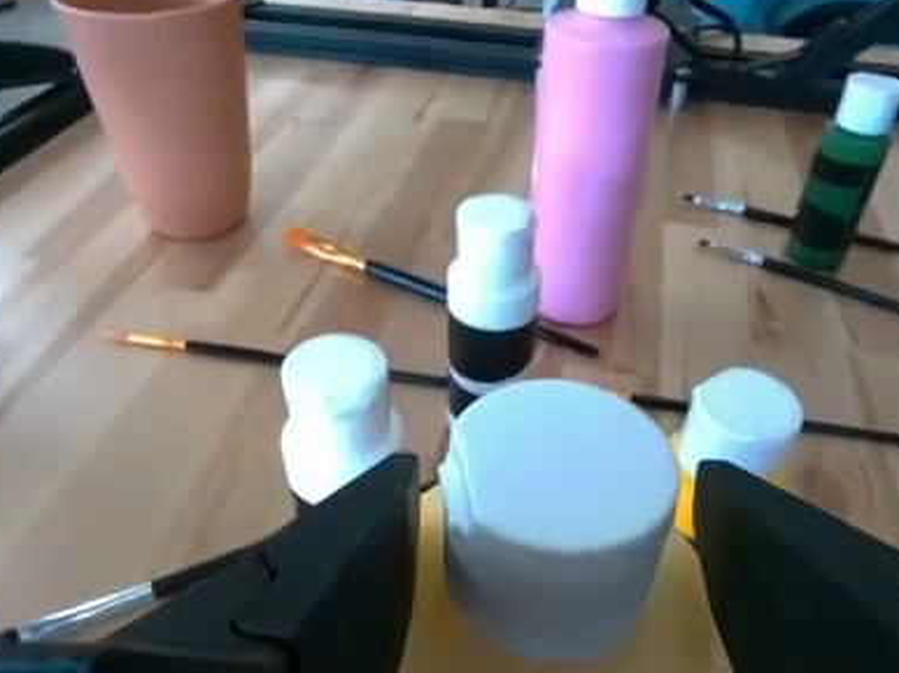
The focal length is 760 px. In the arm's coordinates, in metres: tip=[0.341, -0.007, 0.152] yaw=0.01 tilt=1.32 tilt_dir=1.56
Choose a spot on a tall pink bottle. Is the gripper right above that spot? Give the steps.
Tall pink bottle: pixel (604, 66)
Where the gripper would land: (561, 505)
Offset right in the picture: about 0.031 m
Offset up in the picture: about 0.222 m
Picture right, in the arm's axes = (cos(yaw), sin(yaw)) = (cos(0.01), sin(0.01)) = (1.000, 0.010)
Picture up, in the arm's axes = (-sin(yaw), cos(yaw)) = (-0.010, 1.000)
Move = offset right * picture right + offset up * picture up = 0.031 * (1.000, 0.010) + 0.222 * (-0.010, 1.000) = (0.029, 0.222) m
Goal = tip + move = (0.341, -0.007) + (0.029, 0.222) = (0.370, 0.215) m
Length of the move = sqrt(0.029^2 + 0.222^2) = 0.224 m
Lined up (within 0.02 m)? 0.224 >= 0.02, so no
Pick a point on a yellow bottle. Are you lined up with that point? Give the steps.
Yellow bottle: pixel (744, 424)
Where the gripper would land: (561, 505)
Offset right in the picture: about 0.053 m
Offset up in the picture: about 0.064 m
Picture right, in the arm's axes = (cos(yaw), sin(yaw)) = (cos(0.01), sin(0.01)) = (1.000, 0.010)
Picture up, in the arm's axes = (-sin(yaw), cos(yaw)) = (-0.010, 1.000)
Move = offset right * picture right + offset up * picture up = 0.053 * (1.000, 0.010) + 0.064 * (-0.010, 1.000) = (0.052, 0.065) m
Goal = tip + move = (0.341, -0.007) + (0.052, 0.065) = (0.393, 0.058) m
Length of the move = sqrt(0.052^2 + 0.065^2) = 0.083 m
Lined up (within 0.02 m)? 0.083 >= 0.02, so no
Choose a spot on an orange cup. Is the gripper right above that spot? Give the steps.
Orange cup: pixel (168, 26)
Where the gripper would land: (561, 505)
Offset right in the picture: about -0.153 m
Offset up in the picture: about 0.280 m
Picture right, in the arm's axes = (cos(yaw), sin(yaw)) = (cos(0.01), sin(0.01)) = (1.000, 0.010)
Picture up, in the arm's axes = (-sin(yaw), cos(yaw)) = (-0.010, 1.000)
Move = offset right * picture right + offset up * picture up = -0.153 * (1.000, 0.010) + 0.280 * (-0.010, 1.000) = (-0.156, 0.278) m
Goal = tip + move = (0.341, -0.007) + (-0.156, 0.278) = (0.185, 0.271) m
Length of the move = sqrt((-0.156)^2 + 0.278^2) = 0.319 m
Lined up (within 0.02 m)? 0.319 >= 0.02, so no
